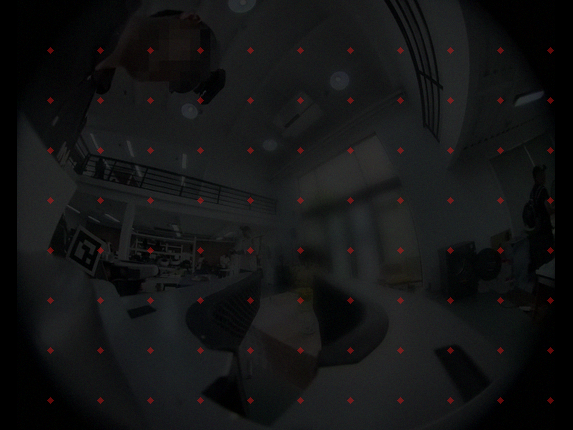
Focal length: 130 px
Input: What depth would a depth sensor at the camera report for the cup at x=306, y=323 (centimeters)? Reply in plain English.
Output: The depth of the cup at x=306, y=323 is 49 centimetres.
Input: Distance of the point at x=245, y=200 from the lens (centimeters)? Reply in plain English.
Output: Along the camera's viewing axis, the point at x=245, y=200 is 469 centimetres out.
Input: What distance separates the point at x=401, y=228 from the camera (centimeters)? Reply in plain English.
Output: The distance from the camera to the point at x=401, y=228 is 240 centimetres.
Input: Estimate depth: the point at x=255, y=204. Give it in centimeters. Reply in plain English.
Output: The range from the camera to the point at x=255, y=204 is 500 centimetres.
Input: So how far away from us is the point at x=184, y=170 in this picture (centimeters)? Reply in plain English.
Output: Relative to the camera, the point at x=184, y=170 sits at a depth of 508 centimetres.
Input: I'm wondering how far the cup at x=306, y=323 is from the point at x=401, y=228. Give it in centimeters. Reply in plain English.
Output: The cup at x=306, y=323 lies at a distance from the point at x=401, y=228 of about 329 centimetres.
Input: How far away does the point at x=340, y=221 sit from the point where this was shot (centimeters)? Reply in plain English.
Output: Seen from the camera, the point at x=340, y=221 lies at a depth of 367 centimetres.
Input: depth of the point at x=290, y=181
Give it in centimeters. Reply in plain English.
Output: The point at x=290, y=181 lies at roughly 530 centimetres from the camera.
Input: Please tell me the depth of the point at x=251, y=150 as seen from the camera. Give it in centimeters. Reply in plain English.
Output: Measured from the camera, the point at x=251, y=150 is 539 centimetres away.
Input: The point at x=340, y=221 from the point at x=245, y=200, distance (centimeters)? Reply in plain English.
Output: The distance of the point at x=340, y=221 from the point at x=245, y=200 is about 346 centimetres.
